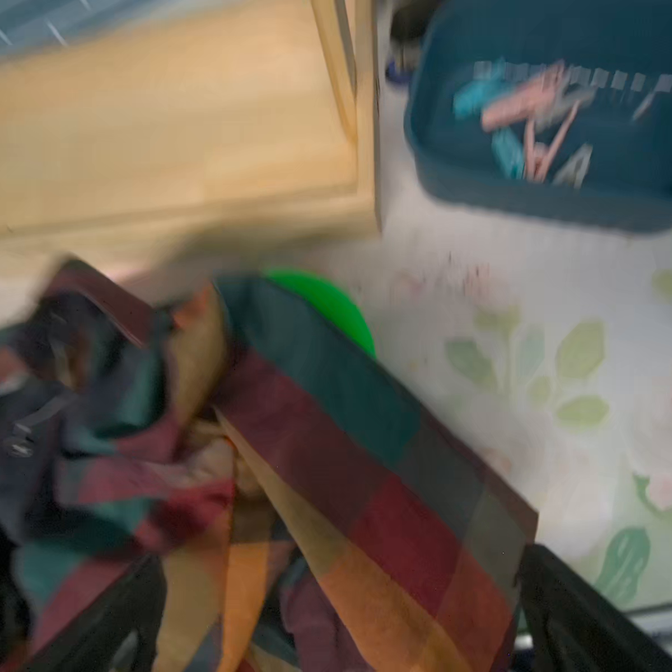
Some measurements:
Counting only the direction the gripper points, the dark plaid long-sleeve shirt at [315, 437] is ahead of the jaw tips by 3.4 in.
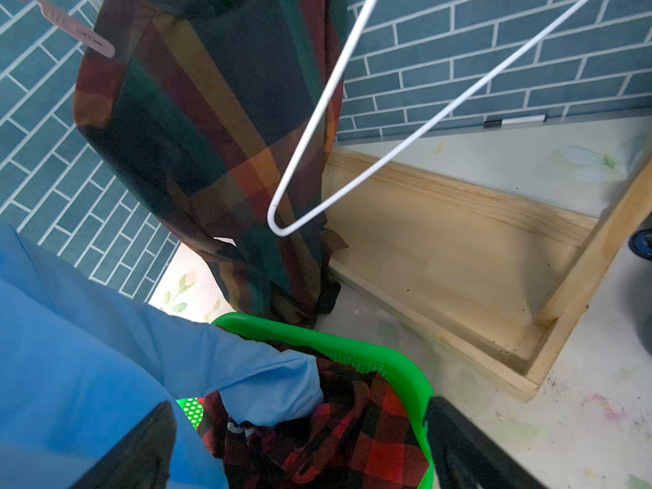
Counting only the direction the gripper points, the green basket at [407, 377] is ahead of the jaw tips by 6.7 in.
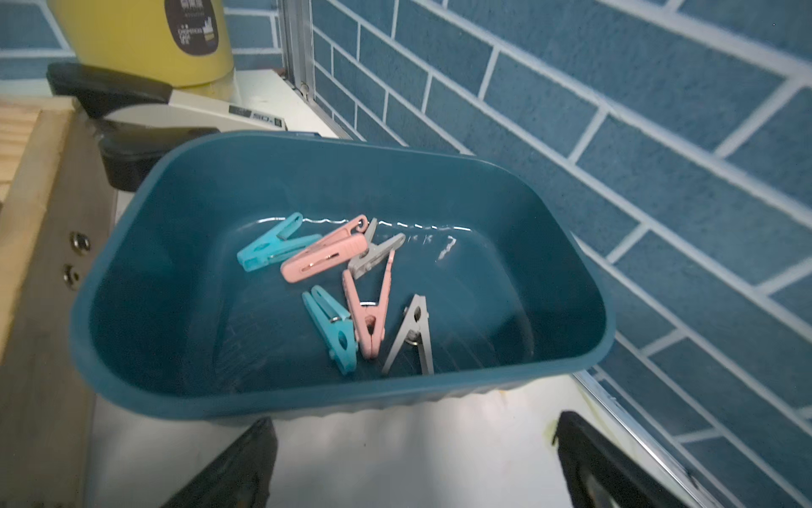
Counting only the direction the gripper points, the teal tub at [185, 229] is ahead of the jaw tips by 3.3 in.
